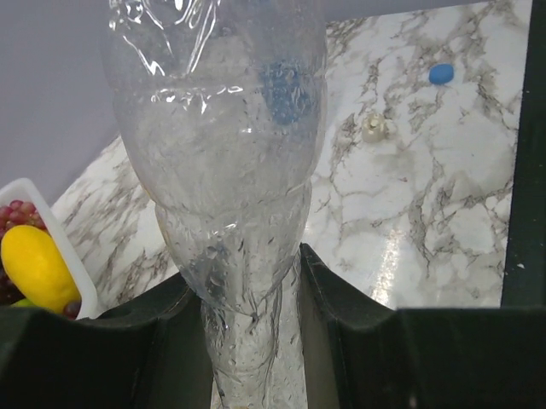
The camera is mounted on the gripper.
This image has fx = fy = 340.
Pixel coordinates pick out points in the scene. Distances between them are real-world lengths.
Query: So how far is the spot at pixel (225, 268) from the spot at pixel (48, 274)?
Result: around 36.1 centimeters
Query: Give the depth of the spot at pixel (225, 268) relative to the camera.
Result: around 8.1 centimeters
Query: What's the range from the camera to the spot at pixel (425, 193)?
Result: around 37.6 centimeters
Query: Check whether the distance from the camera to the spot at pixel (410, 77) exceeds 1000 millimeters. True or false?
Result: false
